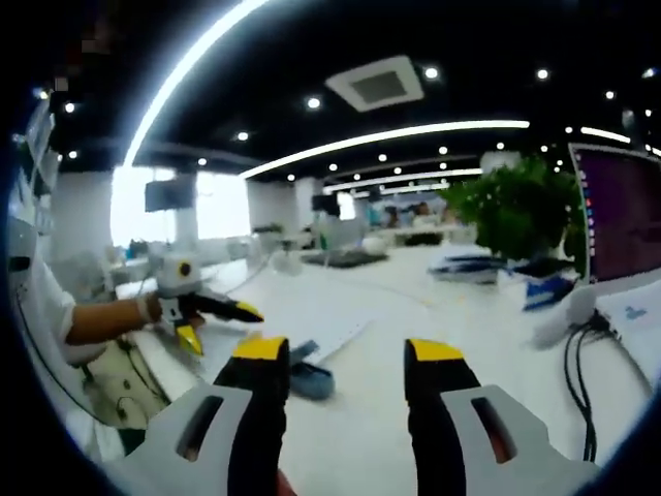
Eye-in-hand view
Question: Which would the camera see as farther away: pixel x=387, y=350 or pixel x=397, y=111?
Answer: pixel x=397, y=111

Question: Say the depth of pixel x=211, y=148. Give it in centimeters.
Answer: around 373.4 cm

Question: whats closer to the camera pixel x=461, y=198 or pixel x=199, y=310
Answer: pixel x=199, y=310

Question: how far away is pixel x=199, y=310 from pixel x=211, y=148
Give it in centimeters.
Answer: around 475.7 cm

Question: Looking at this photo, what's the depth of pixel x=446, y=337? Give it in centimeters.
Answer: around 24.5 cm

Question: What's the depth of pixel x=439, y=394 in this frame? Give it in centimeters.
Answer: around 5.8 cm

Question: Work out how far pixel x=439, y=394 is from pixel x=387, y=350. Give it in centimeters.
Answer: around 20.2 cm

